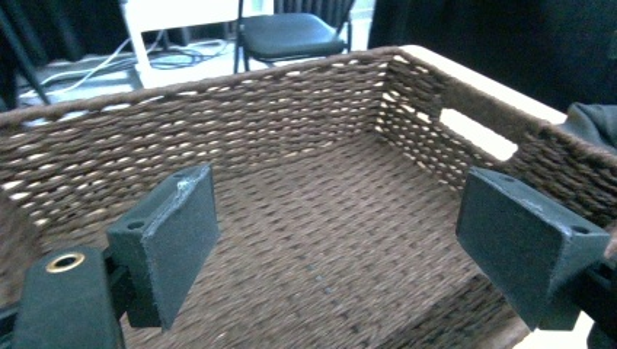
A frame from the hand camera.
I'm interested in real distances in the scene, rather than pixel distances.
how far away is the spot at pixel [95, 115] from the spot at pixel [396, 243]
~26.9 centimetres

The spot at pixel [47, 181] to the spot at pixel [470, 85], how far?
About 36.4 centimetres.

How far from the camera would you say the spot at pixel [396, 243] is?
Approximately 29.6 centimetres.

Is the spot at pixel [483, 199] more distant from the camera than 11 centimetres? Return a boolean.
false

